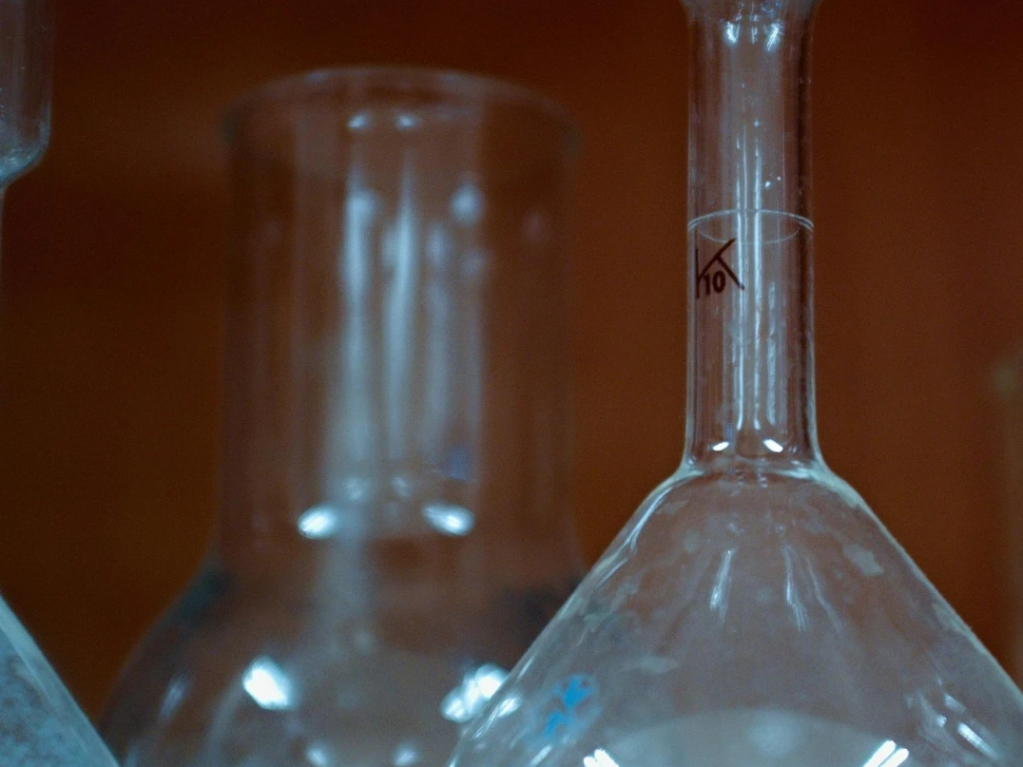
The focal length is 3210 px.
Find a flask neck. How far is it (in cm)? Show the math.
Position in the image: (746, 243)
Endpoints: (746, 11), (751, 463)
Size in pixels = √((751 - 746)² + (463 - 11)²) = 452 px
Real size ≈ 5.1 cm
Depth = focal length × real size / size in pixels = 3210 × 5.1 / 452 = 36.2 cm
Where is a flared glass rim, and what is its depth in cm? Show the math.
Position in the image: (396, 86)
Endpoints: (240, 94), (570, 117)
Size in pixels = √((570 - 240)² + (117 - 94)²) = 331 px
Real size ≈ 4.4 cm
Depth = focal length × real size / size in pixels = 3210 × 4.4 / 331 = 42.7 cm
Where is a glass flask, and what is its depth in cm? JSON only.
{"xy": [751, 608], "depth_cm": 34.3}
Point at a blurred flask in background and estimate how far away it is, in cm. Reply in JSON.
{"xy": [354, 552], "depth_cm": 41.0}
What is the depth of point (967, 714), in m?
0.34
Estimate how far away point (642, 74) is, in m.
0.50
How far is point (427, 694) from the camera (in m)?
0.40
